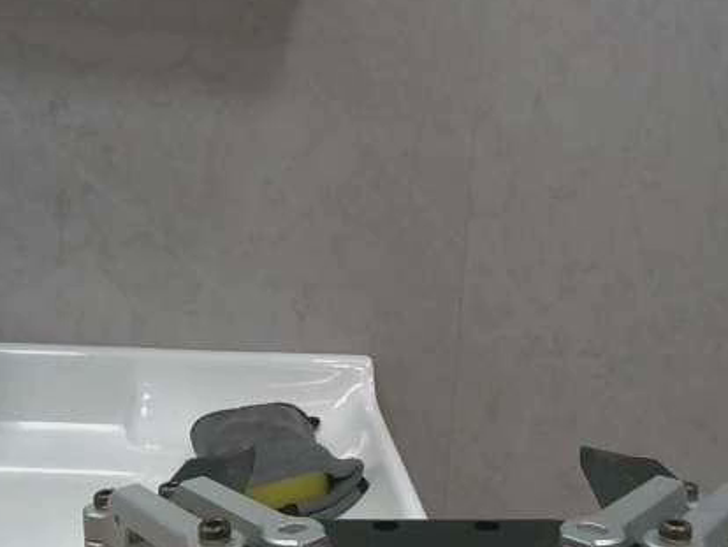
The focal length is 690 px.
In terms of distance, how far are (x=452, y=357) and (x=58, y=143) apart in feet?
1.396

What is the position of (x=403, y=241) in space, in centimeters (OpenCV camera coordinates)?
(3.9, -3.1, 68.1)

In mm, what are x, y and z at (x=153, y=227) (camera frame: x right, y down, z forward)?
(-196, -42, 652)

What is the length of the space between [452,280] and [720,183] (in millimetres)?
301

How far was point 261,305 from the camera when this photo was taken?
67.2 centimetres

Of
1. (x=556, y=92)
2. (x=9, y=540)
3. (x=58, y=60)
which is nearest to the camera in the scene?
(x=9, y=540)

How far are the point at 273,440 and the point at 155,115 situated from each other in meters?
0.327

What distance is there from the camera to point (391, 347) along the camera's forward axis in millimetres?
692

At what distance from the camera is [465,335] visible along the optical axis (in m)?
0.699

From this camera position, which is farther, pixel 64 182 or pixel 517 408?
pixel 517 408

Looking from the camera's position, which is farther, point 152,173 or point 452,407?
point 452,407

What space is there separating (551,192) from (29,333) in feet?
1.716

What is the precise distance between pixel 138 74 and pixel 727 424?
707mm

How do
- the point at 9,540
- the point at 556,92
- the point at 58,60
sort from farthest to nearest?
1. the point at 556,92
2. the point at 58,60
3. the point at 9,540

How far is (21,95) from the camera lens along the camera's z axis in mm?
627

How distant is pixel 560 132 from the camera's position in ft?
2.248

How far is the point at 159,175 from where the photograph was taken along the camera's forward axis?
2.125 feet

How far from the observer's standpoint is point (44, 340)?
0.652m

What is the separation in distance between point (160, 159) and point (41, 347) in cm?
20.6

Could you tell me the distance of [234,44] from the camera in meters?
0.642

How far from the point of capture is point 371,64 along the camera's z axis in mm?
658

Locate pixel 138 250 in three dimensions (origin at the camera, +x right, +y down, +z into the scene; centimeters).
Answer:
(-21.2, -2.1, 65.3)

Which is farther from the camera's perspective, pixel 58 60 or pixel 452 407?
pixel 452 407
